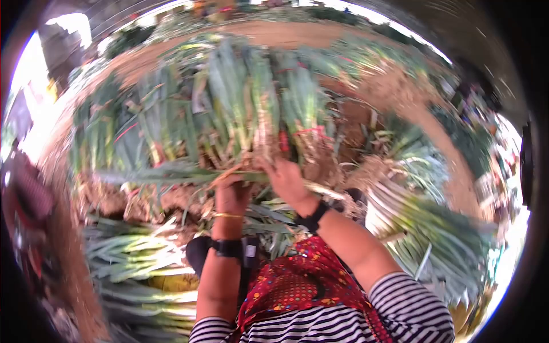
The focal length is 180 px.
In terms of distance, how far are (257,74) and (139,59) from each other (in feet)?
8.23

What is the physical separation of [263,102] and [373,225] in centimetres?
80.1

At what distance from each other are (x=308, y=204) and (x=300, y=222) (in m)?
0.07

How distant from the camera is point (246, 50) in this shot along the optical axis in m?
0.91

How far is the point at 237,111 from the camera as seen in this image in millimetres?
864

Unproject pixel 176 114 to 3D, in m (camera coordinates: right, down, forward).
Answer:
(-0.509, -0.294, 0.859)

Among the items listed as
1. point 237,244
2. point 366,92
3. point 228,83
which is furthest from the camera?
point 366,92

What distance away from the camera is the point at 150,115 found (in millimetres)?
804

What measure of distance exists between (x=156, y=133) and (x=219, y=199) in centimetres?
72.4

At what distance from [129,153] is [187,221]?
51.8cm

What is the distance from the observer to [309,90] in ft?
3.12

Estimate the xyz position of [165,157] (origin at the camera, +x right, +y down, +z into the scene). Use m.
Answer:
(-0.531, -0.053, 0.805)

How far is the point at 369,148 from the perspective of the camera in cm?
121.7

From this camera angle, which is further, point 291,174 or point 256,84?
point 256,84

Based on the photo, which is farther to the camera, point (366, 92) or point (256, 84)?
point (366, 92)

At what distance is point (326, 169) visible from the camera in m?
0.95

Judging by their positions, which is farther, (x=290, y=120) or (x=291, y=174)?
(x=290, y=120)

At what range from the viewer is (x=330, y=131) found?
1.14 meters

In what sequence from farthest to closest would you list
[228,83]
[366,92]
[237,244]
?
[366,92], [228,83], [237,244]

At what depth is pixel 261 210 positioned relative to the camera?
31.94 inches

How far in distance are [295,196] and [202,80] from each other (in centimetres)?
99.8

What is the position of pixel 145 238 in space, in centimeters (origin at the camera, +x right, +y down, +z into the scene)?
(-66.2, 38.9, 72.7)

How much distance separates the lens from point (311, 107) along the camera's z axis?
91.9 centimetres
